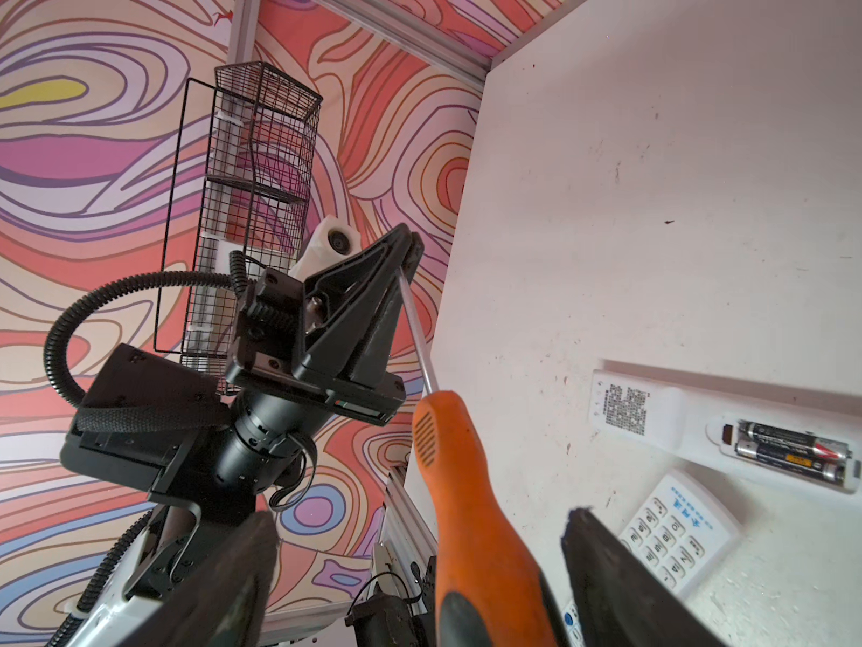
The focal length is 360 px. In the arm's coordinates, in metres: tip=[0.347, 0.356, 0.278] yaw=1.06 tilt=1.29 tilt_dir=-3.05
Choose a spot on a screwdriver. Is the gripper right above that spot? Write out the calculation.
Screwdriver: pixel (473, 603)
Spot straight below the gripper: (832, 514)
Error right in the picture ≈ 0.023 m, ignoring height (the point only appears left of the landing spot because of the viewpoint)
Error up in the picture ≈ -0.011 m
Picture right, in the arm's axes = (cos(yaw), sin(yaw)) = (cos(1.06), sin(1.06)) = (0.489, 0.872)
Picture up, in the arm's axes = (-sin(yaw), cos(yaw)) = (-0.872, 0.489)
Move = error right × picture right + error up × picture up = 0.023 × (0.489, 0.872) + (-0.011) × (-0.872, 0.489) = (0.021, 0.015) m
Target = tip + move = (0.347, 0.356) + (0.021, 0.015) = (0.368, 0.371) m
Length of the move = √(0.021² + 0.015²) = 0.026 m
Lined up (within 0.02 m)? 0.026 ≥ 0.02, so no
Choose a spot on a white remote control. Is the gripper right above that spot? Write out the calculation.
White remote control: pixel (682, 531)
Spot straight below the gripper: (832, 514)
Error right in the picture ≈ -0.071 m
Error up in the picture ≈ -0.010 m
Picture right, in the arm's axes = (cos(yaw), sin(yaw)) = (cos(1.06), sin(1.06)) = (0.489, 0.872)
Picture up, in the arm's axes = (-sin(yaw), cos(yaw)) = (-0.872, 0.489)
Move = error right × picture right + error up × picture up = -0.071 × (0.489, 0.872) + (-0.010) × (-0.872, 0.489) = (-0.026, -0.067) m
Target = tip + move = (0.347, 0.356) + (-0.026, -0.067) = (0.321, 0.289) m
Length of the move = √((-0.026)² + (-0.067)²) = 0.072 m
Lined up (within 0.02 m)? 0.072 ≥ 0.02, so no
